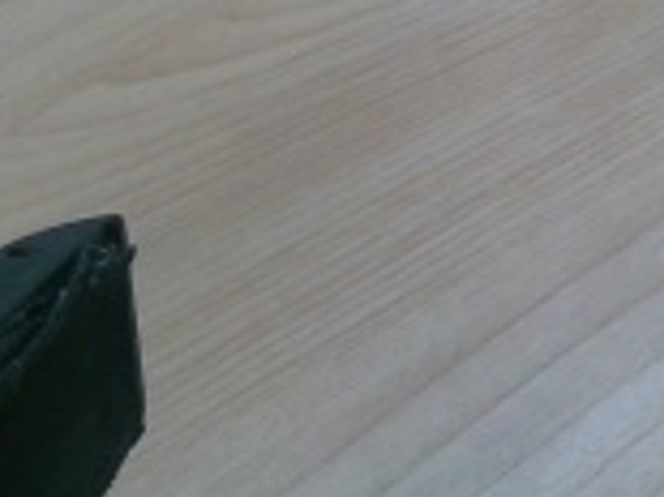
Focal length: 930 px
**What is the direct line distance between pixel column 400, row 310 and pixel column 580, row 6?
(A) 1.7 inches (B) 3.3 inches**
B

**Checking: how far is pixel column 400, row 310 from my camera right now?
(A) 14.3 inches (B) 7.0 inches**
B

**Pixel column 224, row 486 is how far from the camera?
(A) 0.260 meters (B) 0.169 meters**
B

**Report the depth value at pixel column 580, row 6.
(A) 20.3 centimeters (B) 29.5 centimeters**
A

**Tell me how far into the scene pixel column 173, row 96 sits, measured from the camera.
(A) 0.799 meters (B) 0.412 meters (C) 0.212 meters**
C

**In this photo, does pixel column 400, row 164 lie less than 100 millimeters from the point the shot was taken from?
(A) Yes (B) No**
B

